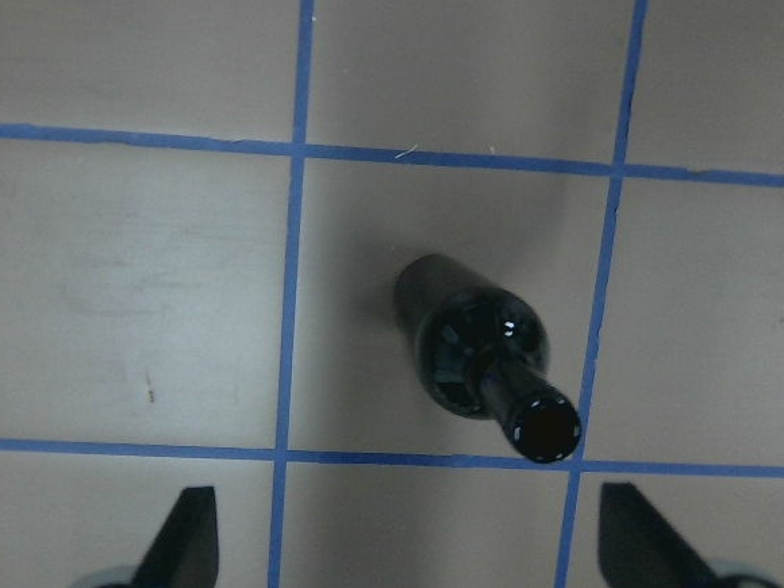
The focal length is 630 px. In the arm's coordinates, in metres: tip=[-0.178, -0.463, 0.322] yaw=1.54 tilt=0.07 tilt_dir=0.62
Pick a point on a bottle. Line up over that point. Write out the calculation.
Bottle: pixel (476, 338)
Spot straight below the gripper: (354, 283)
Offset right in the picture ≈ 0.054 m
Offset up in the picture ≈ 0.001 m
Picture right, in the arm's axes = (cos(yaw), sin(yaw)) = (cos(1.54), sin(1.54)) = (0.031, 1.000)
Picture up, in the arm's axes = (-sin(yaw), cos(yaw)) = (-1.000, 0.031)
Move = offset right × picture right + offset up × picture up = 0.054 × (0.031, 1.000) + 0.001 × (-1.000, 0.031) = (0.001, 0.054) m
Goal = tip + move = (-0.178, -0.463) + (0.001, 0.054) = (-0.177, -0.409) m
Distance to move = √(0.001² + 0.054²) = 0.054 m
Already lined up (within 0.02 m)? 0.054 ≥ 0.02, so no
